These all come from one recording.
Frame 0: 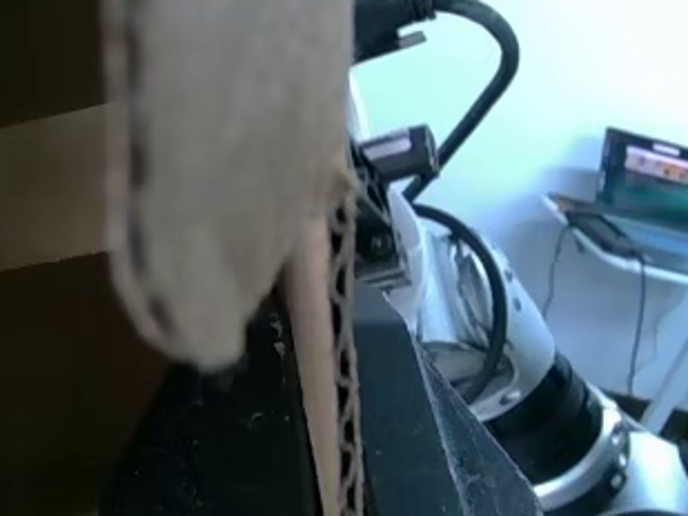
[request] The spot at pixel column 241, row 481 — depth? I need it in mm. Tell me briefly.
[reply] Estimated at 66 mm.
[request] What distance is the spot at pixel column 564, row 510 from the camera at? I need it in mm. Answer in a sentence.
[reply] I'd say 372 mm.
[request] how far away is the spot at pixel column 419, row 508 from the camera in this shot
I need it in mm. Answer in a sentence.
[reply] It's about 67 mm away.
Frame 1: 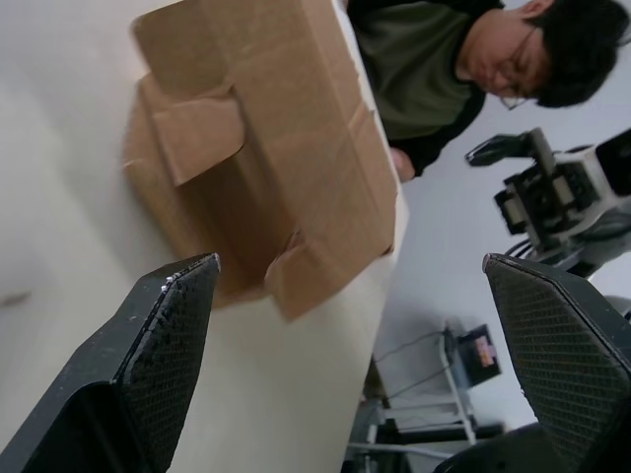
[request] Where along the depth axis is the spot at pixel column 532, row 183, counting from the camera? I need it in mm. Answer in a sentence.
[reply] Its depth is about 293 mm.
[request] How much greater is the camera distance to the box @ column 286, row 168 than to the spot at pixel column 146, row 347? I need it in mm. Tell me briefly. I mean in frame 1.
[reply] Something like 69 mm.
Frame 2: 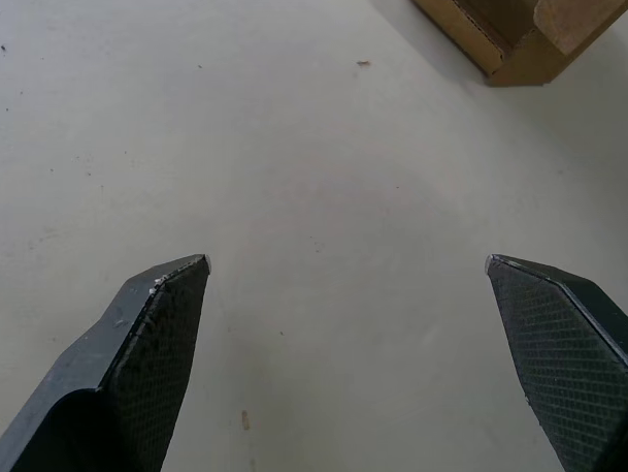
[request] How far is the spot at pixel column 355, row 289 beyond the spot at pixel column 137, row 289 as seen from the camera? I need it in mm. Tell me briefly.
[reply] Roughly 47 mm farther from the camera.
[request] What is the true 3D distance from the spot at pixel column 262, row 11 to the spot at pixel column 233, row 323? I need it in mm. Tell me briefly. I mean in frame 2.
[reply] Roughly 118 mm.
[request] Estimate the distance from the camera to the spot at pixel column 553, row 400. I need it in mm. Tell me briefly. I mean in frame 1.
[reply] Approximately 73 mm.
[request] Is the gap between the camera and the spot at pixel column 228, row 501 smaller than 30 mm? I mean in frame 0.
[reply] No
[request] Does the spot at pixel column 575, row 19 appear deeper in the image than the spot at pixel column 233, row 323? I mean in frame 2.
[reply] Yes
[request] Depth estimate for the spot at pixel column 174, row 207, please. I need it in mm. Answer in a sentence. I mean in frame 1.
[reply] The spot at pixel column 174, row 207 sits about 132 mm away.
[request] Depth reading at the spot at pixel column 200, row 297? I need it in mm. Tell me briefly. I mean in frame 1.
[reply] Maybe 84 mm.
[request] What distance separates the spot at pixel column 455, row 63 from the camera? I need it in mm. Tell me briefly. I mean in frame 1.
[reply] Looks like 990 mm.
